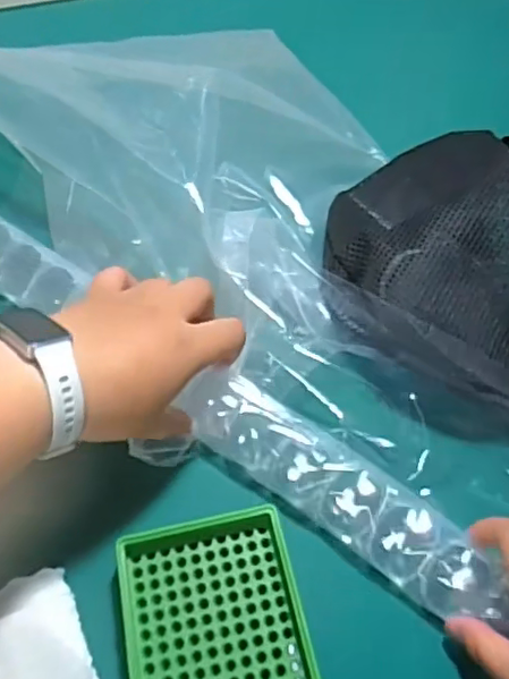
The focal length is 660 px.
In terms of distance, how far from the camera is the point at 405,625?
1.209 feet

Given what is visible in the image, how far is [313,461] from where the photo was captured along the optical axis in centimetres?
38.9

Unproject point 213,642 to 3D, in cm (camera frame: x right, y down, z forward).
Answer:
(-2.1, 15.3, 34.0)

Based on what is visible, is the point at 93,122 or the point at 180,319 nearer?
the point at 180,319

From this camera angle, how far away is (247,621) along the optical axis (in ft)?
1.133

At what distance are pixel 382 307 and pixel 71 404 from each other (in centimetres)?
20.3

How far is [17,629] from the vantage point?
340mm

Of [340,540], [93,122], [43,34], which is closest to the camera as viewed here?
[340,540]

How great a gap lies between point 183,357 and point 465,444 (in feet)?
0.588

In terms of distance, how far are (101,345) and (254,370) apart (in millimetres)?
117

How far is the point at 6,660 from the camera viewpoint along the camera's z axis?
0.333 m

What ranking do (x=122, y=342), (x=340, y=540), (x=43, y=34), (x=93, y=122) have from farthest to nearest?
(x=43, y=34)
(x=93, y=122)
(x=340, y=540)
(x=122, y=342)

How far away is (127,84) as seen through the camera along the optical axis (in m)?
0.449

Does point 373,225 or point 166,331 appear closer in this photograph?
point 166,331

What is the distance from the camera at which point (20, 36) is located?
65.4 cm

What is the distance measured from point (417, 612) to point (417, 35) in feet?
1.956

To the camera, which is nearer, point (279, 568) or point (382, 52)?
point (279, 568)

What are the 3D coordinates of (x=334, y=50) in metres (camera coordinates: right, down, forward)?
(0.090, -0.322, 0.714)

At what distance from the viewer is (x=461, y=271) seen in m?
0.415

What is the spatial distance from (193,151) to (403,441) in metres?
0.225

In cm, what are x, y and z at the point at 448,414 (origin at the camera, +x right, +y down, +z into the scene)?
(11.8, 4.5, 40.0)

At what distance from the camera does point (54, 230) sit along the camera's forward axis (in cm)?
50.0

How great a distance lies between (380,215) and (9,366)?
283 millimetres
